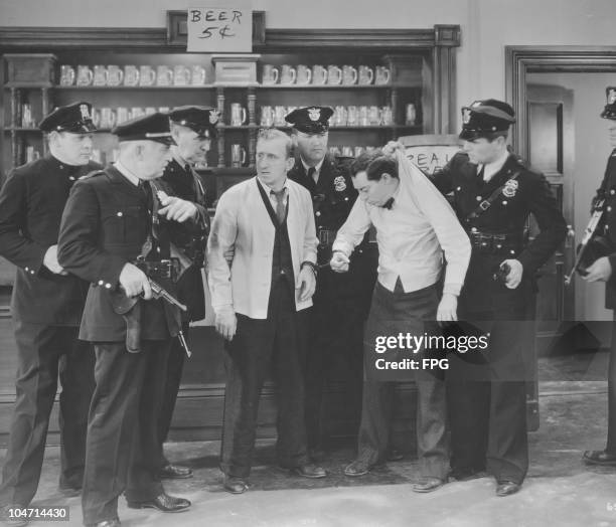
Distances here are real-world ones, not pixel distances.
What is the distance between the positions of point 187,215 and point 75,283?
1.69 feet

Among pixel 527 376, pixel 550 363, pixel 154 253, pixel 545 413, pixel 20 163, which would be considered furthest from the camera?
pixel 20 163

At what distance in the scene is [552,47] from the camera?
12.9 feet

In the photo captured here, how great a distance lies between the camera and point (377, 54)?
562 cm

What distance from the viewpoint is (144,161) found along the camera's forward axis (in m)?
2.28

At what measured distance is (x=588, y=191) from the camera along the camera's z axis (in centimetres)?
444

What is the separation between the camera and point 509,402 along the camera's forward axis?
8.89 feet

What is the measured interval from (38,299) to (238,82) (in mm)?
3320

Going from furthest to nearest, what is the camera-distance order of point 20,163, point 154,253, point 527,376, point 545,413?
point 20,163 > point 545,413 > point 527,376 > point 154,253

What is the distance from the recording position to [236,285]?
2721 mm

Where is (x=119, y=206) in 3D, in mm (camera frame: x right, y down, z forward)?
(-538, -162, 2275)

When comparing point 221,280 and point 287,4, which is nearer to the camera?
point 221,280

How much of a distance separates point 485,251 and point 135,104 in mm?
3636

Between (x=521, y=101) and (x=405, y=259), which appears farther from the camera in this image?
(x=521, y=101)

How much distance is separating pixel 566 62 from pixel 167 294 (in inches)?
101

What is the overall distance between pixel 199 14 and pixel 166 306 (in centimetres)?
141

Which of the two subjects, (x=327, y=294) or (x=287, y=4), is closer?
(x=327, y=294)

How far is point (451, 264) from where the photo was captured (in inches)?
103

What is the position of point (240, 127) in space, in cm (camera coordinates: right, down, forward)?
(-47, -95, 553)

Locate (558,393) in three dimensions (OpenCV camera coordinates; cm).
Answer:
(126, 66, 403)

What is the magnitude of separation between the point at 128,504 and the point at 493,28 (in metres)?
3.26

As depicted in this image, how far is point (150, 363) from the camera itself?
2.43 m

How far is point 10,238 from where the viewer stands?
2.47 m
